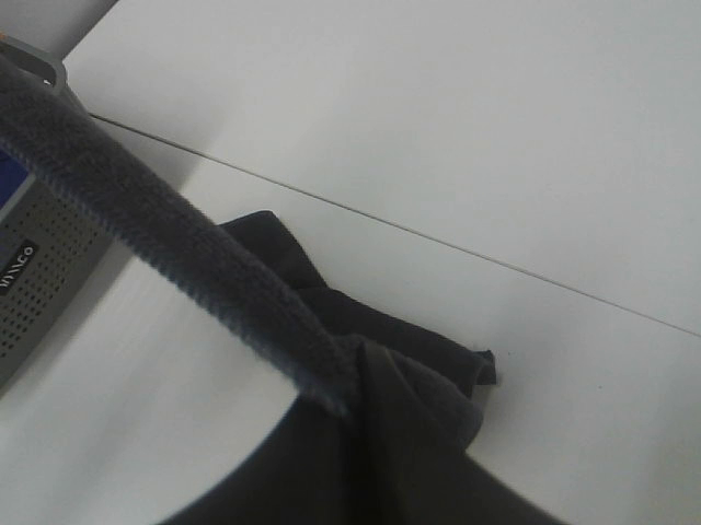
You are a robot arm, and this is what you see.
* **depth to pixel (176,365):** 58.2 cm
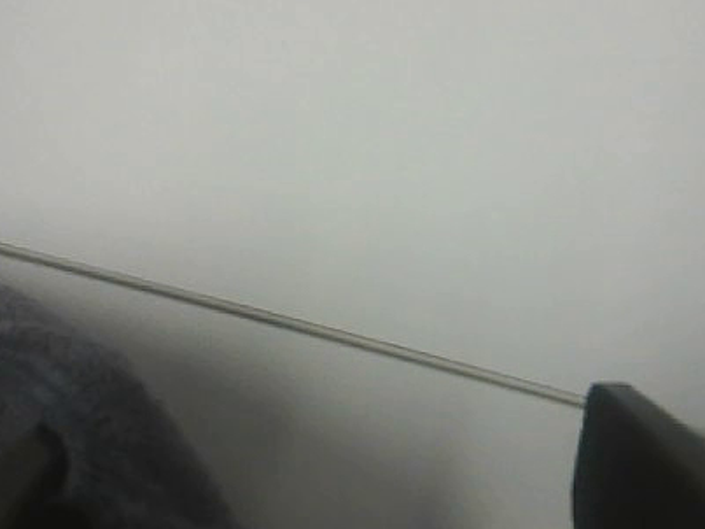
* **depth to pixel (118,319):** 23.5 cm
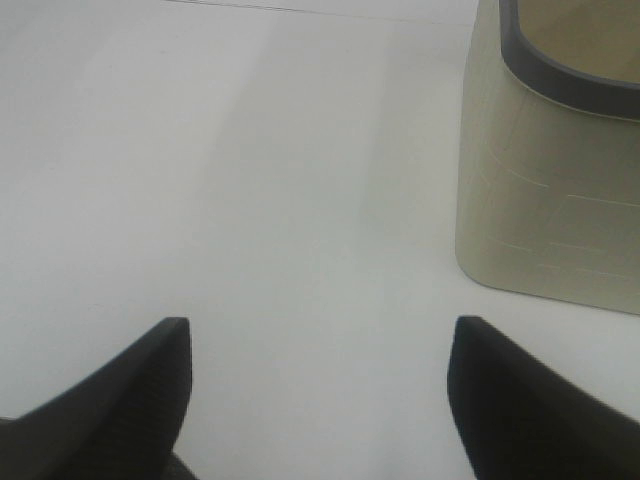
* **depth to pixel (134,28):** 64.1 cm
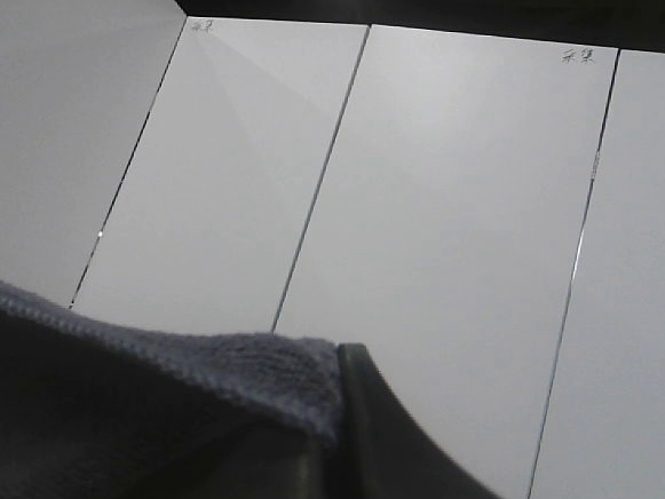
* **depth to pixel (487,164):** 68.4 cm
